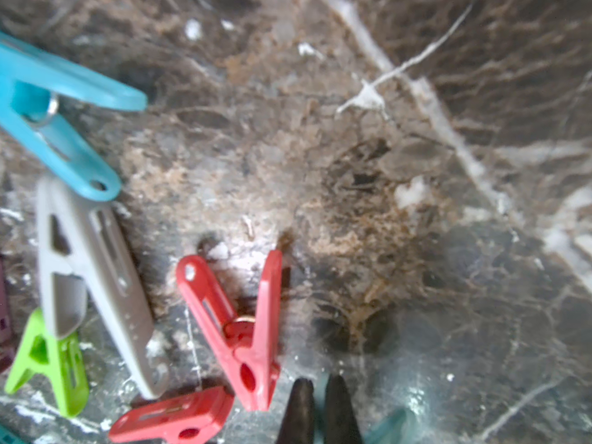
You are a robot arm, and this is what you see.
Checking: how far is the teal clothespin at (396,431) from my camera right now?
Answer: 11.3 cm
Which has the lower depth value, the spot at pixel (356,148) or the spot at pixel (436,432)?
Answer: The spot at pixel (356,148)
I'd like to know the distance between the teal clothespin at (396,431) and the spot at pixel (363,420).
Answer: 1.3 cm
